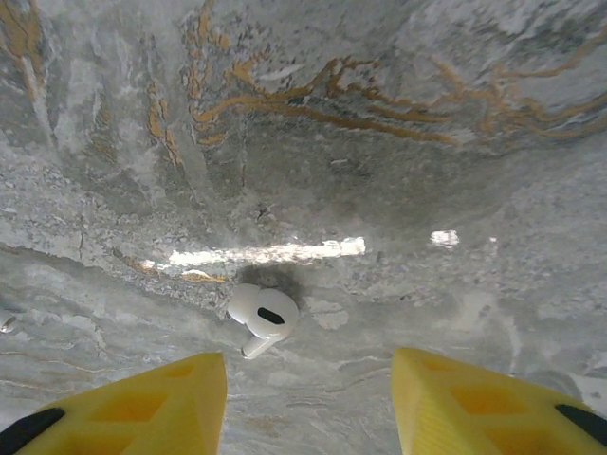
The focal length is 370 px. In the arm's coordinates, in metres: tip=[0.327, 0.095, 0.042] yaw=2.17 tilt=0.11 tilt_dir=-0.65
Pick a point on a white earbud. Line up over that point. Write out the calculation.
White earbud: at (268, 312)
Where the gripper would land: (316, 294)
Offset right in the picture ≈ -0.013 m
Offset up in the picture ≈ 0.003 m
Picture right, in the arm's axes = (cos(yaw), sin(yaw)) = (cos(2.17), sin(2.17)) = (-0.564, 0.826)
Picture up, in the arm's axes = (-sin(yaw), cos(yaw)) = (-0.826, -0.564)
Move = offset right × picture right + offset up × picture up = -0.013 × (-0.564, 0.826) + 0.003 × (-0.826, -0.564) = (0.005, -0.012) m
Goal = tip + move = (0.327, 0.095) + (0.005, -0.012) = (0.332, 0.083) m
Distance to move = √(0.005² + (-0.012)²) = 0.013 m
Already lined up (within 0.02 m)? 0.013 < 0.02, so yes
